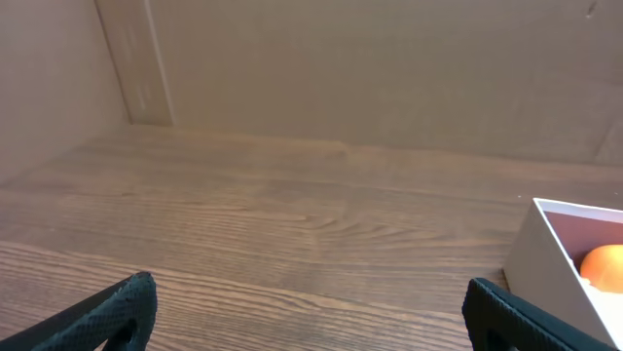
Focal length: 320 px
What's the fingertip-to-target distance if the target is the red-orange ball?
Answer:
12.3 in.
